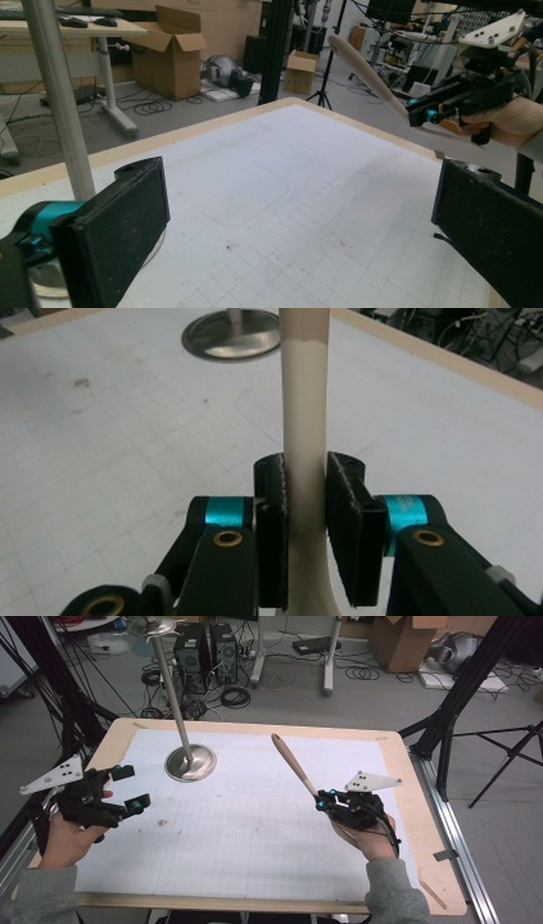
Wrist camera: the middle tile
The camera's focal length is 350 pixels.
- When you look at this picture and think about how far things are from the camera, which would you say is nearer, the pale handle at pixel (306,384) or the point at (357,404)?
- The pale handle at pixel (306,384).
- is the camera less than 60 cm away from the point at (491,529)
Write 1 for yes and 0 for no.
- 1
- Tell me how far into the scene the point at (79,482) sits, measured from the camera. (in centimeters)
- Approximately 30.1 cm.
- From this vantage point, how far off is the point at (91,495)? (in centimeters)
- Approximately 29.0 cm.
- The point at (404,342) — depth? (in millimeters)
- Approximately 449 mm.
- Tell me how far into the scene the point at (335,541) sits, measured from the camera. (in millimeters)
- Approximately 91 mm.
